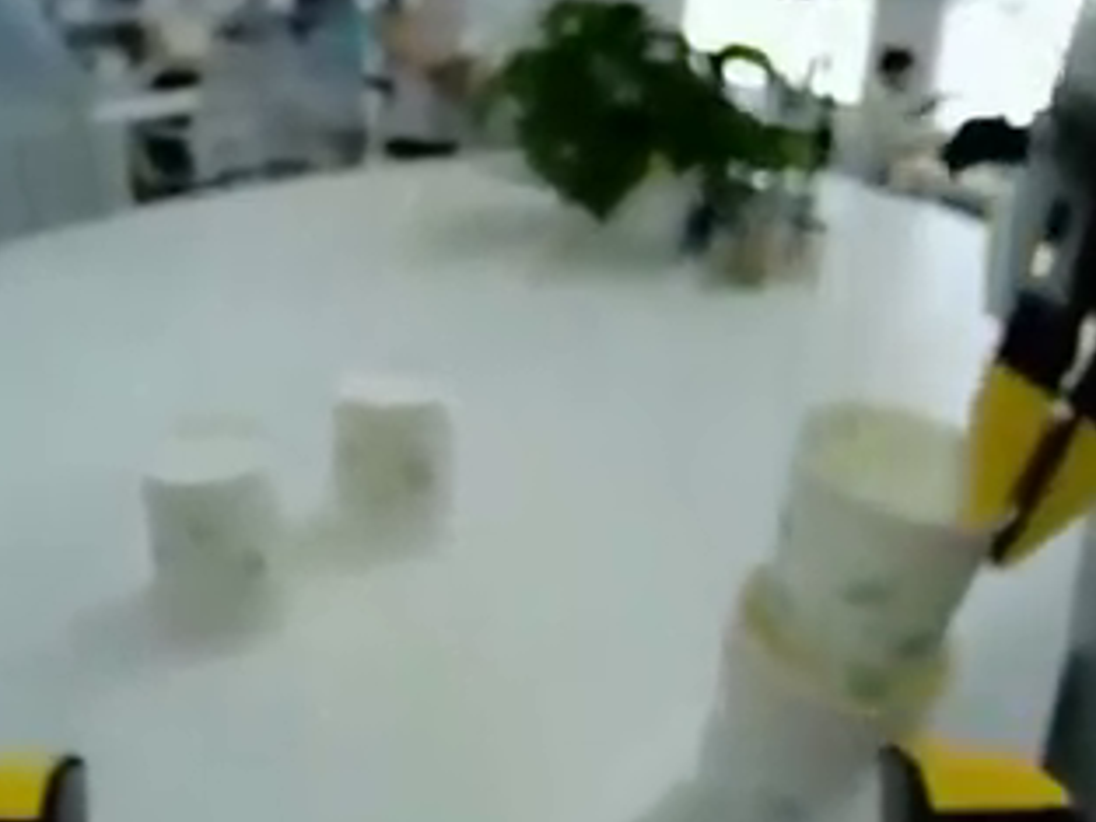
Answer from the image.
Does the cup seen at [393, 421] miss out on being the less distant of it and the green plant seen at [611, 92] from the lens? -> no
Which fits the blank to make this true, closer to or farther from: 'the green plant seen at [611, 92] is ___ the camera than the cup seen at [393, 421]'? -> farther from
Scanning the photo from top to bottom, do you reach the green plant seen at [611, 92] after the cup seen at [393, 421]? -> no
Which direction, left or right, should a viewer glance to move from the cup seen at [393, 421] over to the green plant seen at [611, 92] in this picture? -> right
